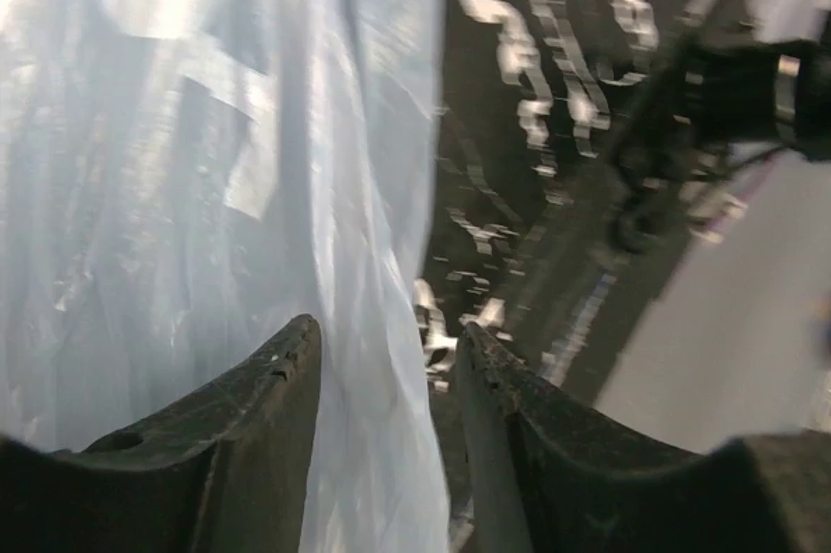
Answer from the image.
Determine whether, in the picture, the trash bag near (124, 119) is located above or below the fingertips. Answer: Above.
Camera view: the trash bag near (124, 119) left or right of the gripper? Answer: left
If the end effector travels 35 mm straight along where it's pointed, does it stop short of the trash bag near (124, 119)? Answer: Yes.
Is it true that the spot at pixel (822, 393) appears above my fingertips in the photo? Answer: No.
